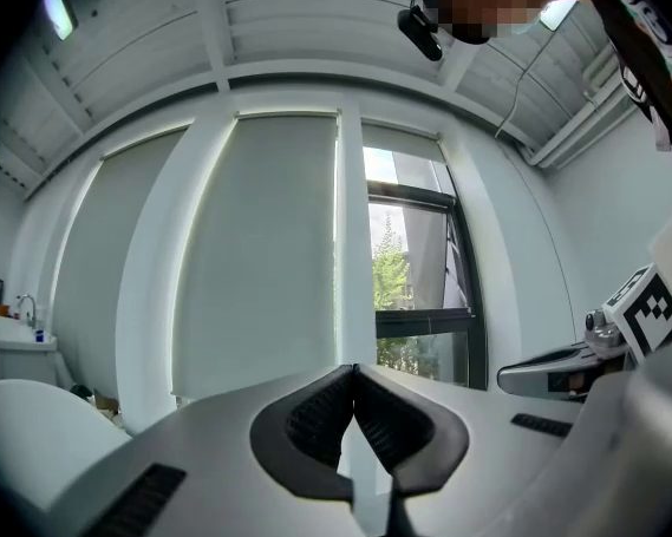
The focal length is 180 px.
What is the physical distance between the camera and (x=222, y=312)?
29.63 inches

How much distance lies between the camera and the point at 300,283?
80.7cm

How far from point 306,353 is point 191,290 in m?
0.651

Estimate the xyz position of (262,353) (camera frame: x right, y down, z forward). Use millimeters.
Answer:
(-327, 368, 711)

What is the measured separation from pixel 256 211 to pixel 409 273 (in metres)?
0.938

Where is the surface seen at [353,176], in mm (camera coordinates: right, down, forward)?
(76, -424, 771)

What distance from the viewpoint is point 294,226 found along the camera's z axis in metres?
0.887

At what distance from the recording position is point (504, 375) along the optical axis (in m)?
0.113

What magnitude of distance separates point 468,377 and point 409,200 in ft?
4.114

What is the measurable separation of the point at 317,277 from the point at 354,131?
860 millimetres

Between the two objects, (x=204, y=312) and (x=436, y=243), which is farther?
(x=436, y=243)

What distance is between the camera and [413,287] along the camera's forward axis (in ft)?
3.347

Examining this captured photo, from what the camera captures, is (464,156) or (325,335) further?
(464,156)

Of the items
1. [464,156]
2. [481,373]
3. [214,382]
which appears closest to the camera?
[214,382]

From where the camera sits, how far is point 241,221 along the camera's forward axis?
2.901 ft

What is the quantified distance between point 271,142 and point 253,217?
0.620 meters

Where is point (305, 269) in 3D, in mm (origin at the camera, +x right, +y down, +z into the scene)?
(-143, 5, 826)

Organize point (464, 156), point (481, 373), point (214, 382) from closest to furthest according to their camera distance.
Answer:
point (214, 382) → point (481, 373) → point (464, 156)

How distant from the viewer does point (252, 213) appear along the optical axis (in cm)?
90.0

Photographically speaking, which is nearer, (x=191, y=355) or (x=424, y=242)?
(x=191, y=355)

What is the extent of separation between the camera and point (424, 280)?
104.5cm

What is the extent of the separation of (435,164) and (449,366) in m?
1.596

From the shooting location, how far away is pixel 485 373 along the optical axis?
2.453ft
